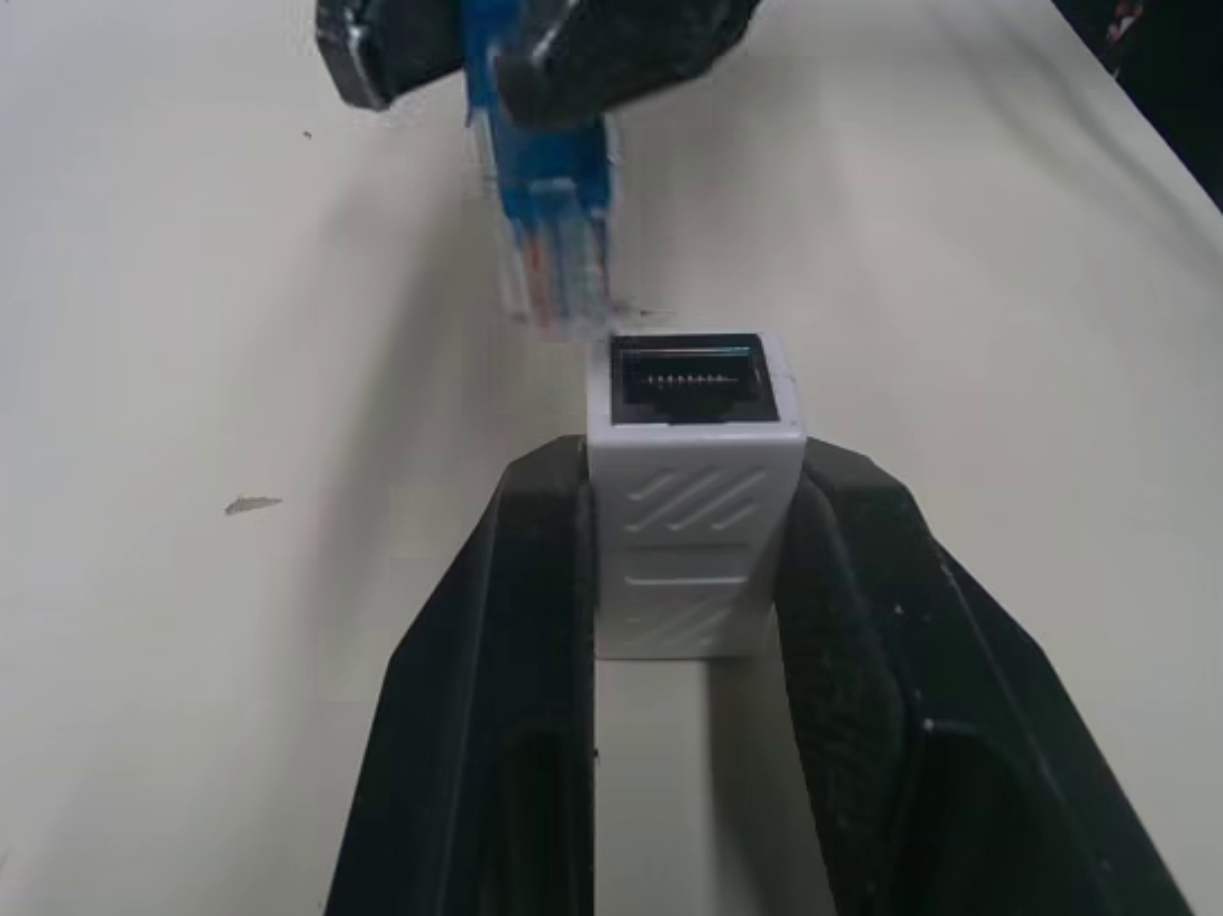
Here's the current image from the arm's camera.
Not the length, the width: how wide is the white coupler at (693, 433) in centimetres? Roughly is fine. Don't use digits.
Answer:
two centimetres
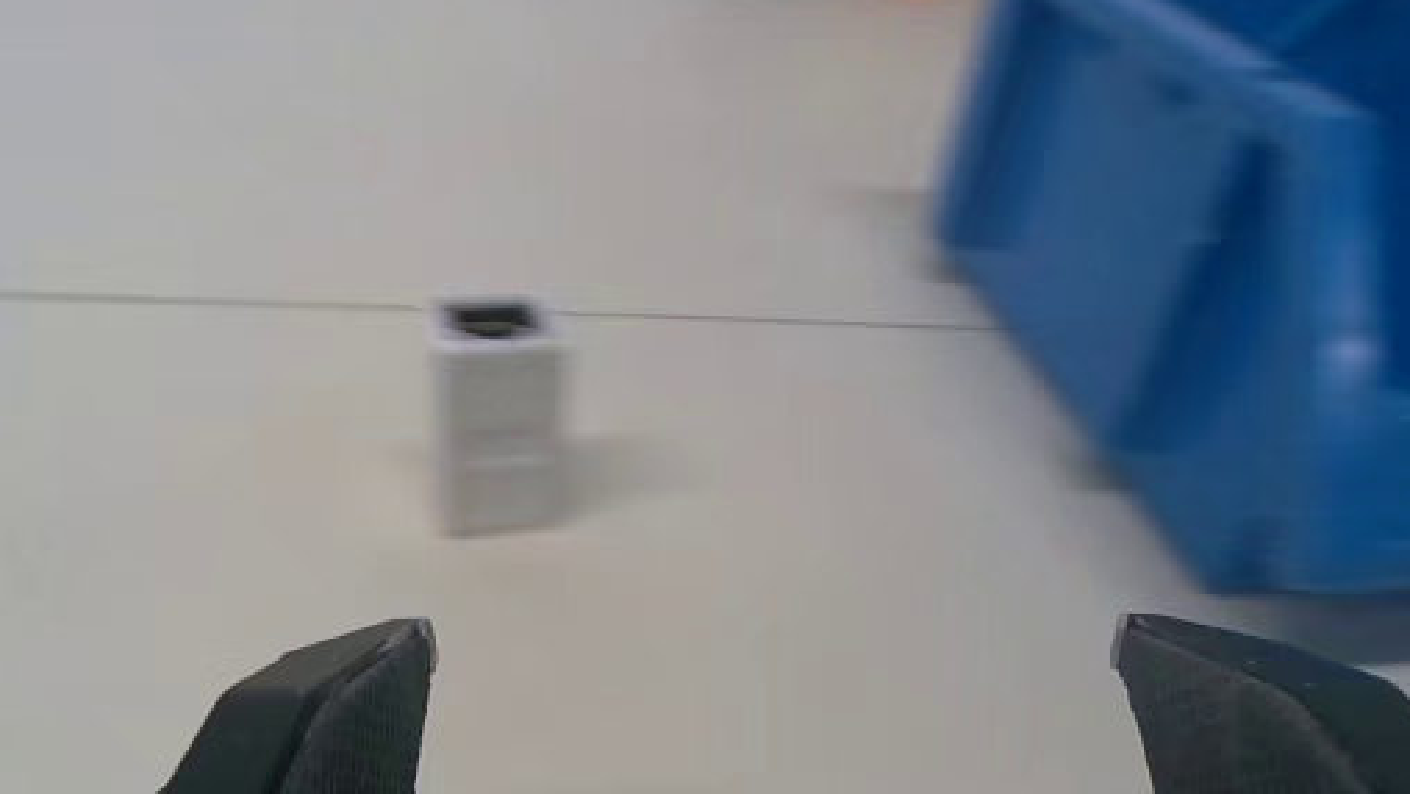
Not the length, the width: how wide is the coupler at (495, 409) in centimetres? Roughly is fine. Don't use digits.
Answer:
two centimetres
